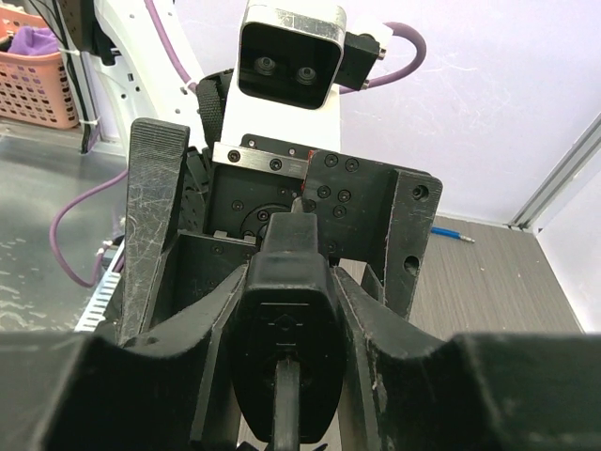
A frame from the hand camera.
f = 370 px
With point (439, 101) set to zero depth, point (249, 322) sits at -60.9 cm.
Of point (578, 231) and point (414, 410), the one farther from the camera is point (578, 231).
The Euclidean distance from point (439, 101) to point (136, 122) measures 68.2 cm.
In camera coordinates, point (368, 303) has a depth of 10.2 cm.
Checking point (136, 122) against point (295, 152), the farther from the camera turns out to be point (295, 152).
